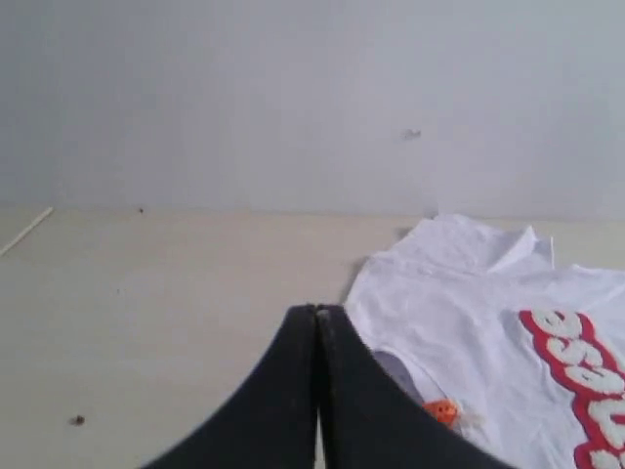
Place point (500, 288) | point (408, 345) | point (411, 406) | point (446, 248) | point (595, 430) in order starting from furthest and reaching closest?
1. point (446, 248)
2. point (500, 288)
3. point (408, 345)
4. point (595, 430)
5. point (411, 406)

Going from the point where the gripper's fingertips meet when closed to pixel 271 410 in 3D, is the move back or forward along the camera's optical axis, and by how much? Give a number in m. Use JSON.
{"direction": "back", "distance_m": 0.047}

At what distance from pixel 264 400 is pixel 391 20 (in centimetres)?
58.3

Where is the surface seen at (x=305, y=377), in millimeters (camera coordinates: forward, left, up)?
(83, 1, -28)

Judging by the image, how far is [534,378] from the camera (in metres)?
0.419

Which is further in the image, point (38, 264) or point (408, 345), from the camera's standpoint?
point (38, 264)

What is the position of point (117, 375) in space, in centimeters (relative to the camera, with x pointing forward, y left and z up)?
(41.0, 16.3, -13.7)

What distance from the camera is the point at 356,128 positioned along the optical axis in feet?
2.138

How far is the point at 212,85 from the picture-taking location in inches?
24.49

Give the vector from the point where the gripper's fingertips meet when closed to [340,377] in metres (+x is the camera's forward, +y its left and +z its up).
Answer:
(-0.037, -0.003, 0.004)

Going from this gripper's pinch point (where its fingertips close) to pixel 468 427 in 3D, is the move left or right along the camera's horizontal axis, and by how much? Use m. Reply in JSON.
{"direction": "right", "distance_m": 0.118}

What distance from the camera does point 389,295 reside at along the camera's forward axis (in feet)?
1.732

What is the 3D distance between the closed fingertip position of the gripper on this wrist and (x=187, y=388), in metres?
0.318

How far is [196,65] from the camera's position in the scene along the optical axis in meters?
0.610

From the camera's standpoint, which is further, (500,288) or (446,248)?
(446,248)

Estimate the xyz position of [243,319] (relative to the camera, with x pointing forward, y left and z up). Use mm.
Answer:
(484, 67, -106)

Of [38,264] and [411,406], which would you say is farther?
[38,264]

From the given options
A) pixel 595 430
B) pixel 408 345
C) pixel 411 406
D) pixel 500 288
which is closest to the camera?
pixel 411 406

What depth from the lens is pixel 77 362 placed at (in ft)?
1.388

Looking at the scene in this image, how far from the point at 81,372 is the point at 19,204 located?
1.308 ft

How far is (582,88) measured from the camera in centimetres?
62.7

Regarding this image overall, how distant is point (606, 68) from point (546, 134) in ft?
0.339

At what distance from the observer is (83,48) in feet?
1.965

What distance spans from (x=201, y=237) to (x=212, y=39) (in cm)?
25.2

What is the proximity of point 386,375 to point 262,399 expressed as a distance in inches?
0.88

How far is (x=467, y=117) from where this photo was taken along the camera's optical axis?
25.42 inches

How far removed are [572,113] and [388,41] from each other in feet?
0.880
